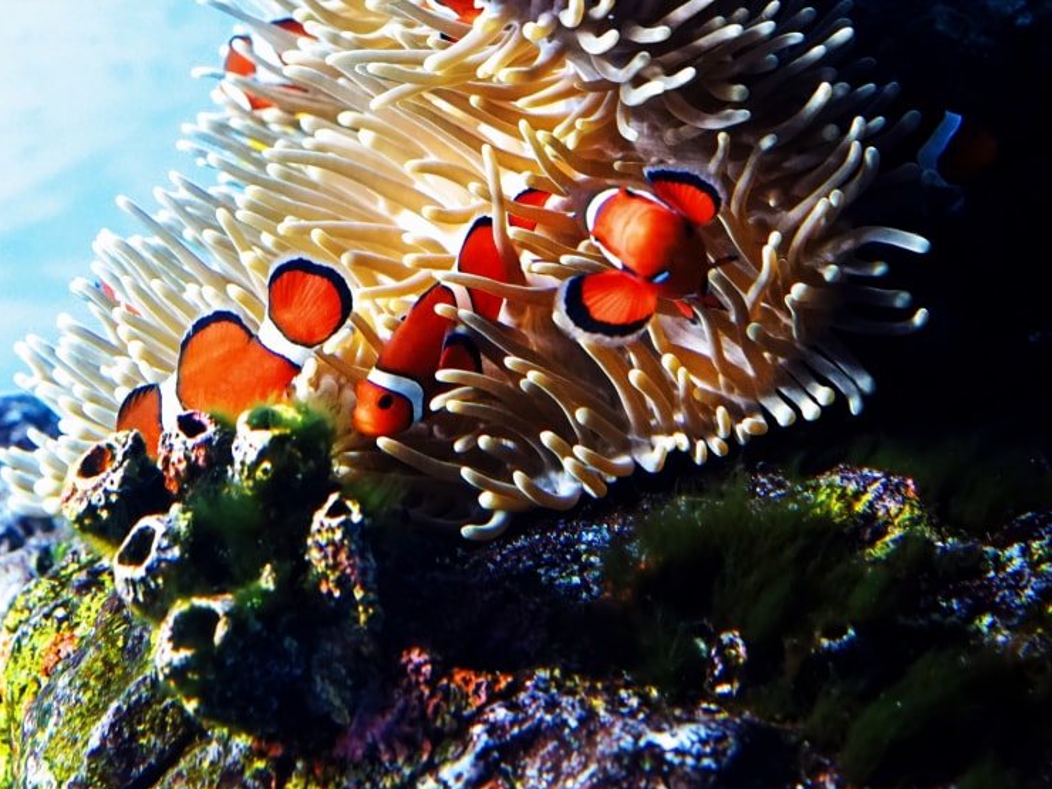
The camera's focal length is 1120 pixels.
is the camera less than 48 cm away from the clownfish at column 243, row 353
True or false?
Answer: true
